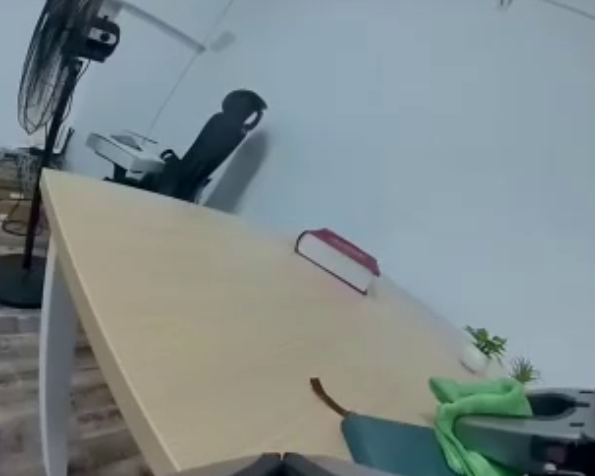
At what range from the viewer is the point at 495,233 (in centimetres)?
95.1

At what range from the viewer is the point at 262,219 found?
5.101 feet

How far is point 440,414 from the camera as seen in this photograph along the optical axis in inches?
7.94

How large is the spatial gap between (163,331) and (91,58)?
3.905 feet

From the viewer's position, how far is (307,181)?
143.5 centimetres

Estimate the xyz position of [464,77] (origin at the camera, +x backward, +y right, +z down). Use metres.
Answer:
(-1.099, 0.663, -0.664)

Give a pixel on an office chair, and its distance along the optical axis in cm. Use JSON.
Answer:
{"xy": [215, 144], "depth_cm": 135.5}

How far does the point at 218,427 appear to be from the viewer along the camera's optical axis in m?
0.13

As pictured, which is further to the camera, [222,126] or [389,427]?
[222,126]

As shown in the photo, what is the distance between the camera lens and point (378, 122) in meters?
1.28

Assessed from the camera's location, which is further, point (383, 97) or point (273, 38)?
point (273, 38)

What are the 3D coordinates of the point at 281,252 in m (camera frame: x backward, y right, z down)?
(-0.540, -0.028, 0.026)

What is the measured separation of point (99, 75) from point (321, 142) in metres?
1.55

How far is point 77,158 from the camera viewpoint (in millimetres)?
1784

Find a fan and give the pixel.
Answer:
(69, 56)

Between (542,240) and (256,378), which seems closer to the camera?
(256,378)

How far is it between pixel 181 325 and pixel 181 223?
247 millimetres

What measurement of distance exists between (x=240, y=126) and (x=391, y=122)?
2.256 ft

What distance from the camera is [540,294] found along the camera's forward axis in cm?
82.9
